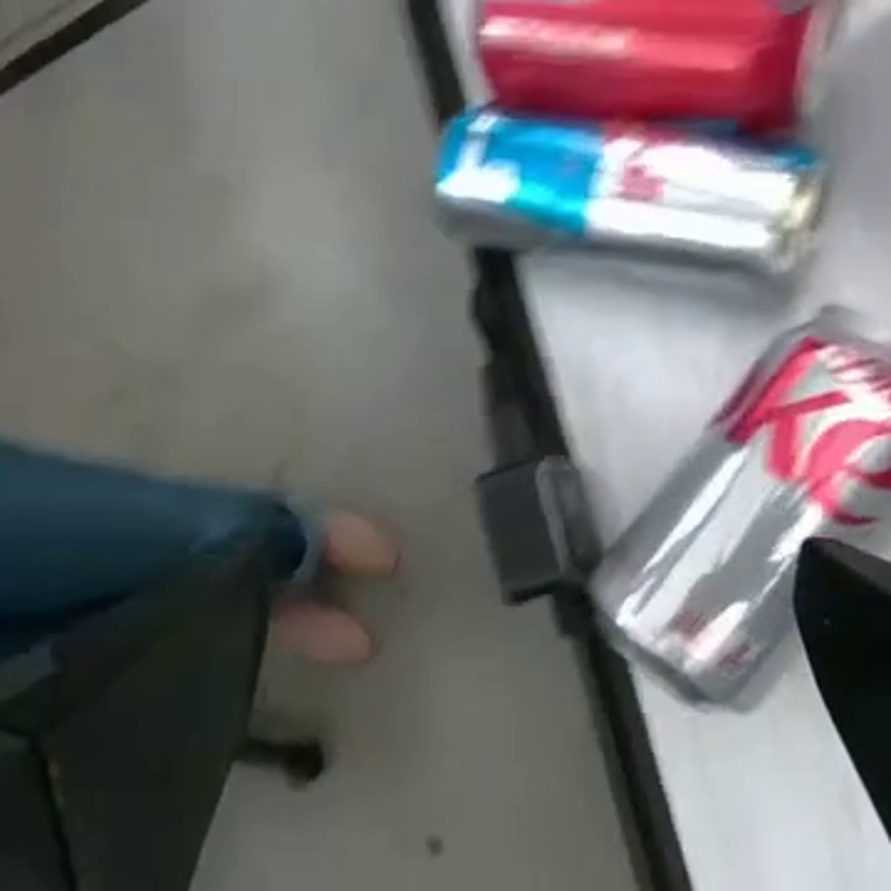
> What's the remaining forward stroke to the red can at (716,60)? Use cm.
18.7cm.
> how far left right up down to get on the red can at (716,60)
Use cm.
7.0cm to the right / 8.0cm up.
